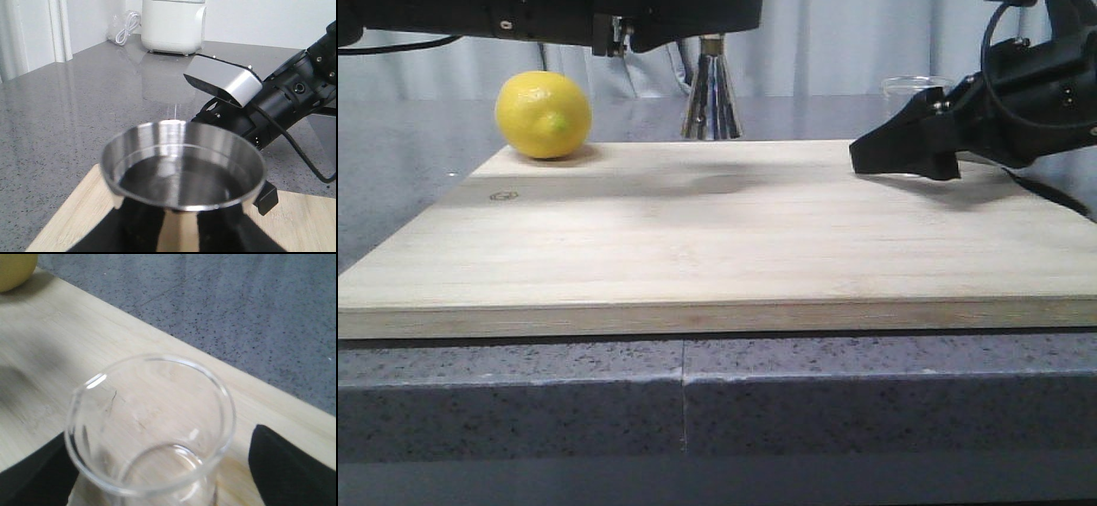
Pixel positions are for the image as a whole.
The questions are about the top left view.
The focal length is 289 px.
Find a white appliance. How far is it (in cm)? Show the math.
Position in the image: (173, 26)
Opposite edges: (141, 27), (204, 27)
Size in the image = 204 - 141 = 63 px
Physical size ≈ 20.7 cm
Distance = focal length × physical size / size in the image = 289 × 20.7 / 63 = 95.0 cm
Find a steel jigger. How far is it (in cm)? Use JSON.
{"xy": [182, 171], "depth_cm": 10.9}
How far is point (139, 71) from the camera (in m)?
0.770
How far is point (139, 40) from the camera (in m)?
1.167
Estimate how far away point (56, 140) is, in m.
0.420
